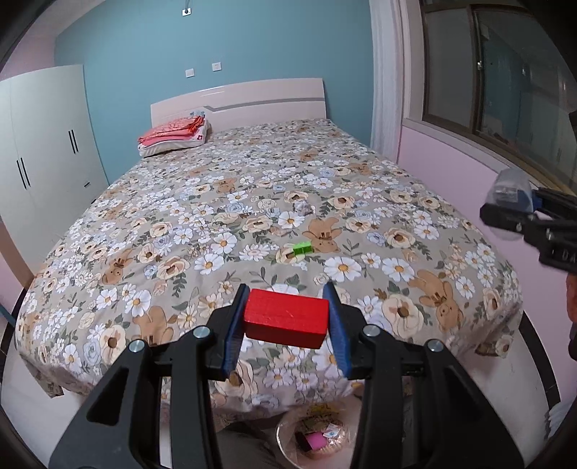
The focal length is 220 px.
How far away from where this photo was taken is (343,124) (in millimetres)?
2104

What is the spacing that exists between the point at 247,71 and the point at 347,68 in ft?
3.30

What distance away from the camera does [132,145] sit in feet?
6.25

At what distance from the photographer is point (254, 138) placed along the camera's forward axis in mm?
1583

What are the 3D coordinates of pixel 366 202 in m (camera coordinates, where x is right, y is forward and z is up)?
(0.267, 0.694, 0.114)

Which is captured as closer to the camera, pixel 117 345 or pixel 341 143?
pixel 117 345

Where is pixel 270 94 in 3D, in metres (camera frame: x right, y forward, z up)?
(-0.154, 1.830, 1.383)

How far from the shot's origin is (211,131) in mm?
1926

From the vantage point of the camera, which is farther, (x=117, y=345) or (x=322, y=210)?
(x=322, y=210)

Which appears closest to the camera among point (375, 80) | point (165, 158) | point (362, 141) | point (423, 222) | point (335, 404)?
point (335, 404)

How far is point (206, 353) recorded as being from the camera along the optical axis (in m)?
0.07

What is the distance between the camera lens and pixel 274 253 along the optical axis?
1.734ft

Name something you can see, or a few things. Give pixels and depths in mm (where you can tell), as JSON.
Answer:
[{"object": "red block", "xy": [286, 318], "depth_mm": 94}, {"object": "crumpled grey scrap", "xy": [302, 206], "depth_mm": 702}, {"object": "pillow", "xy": [177, 138], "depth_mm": 1552}, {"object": "bin", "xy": [289, 447]}, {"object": "bed", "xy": [180, 231], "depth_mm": 628}, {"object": "small green block", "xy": [302, 248], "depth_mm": 512}]

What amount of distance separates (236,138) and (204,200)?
1.10 m

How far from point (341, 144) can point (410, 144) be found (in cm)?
87.9

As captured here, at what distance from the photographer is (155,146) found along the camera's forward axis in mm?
1548

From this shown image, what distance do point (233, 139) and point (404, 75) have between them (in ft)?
5.40

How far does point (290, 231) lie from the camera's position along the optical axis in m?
0.60
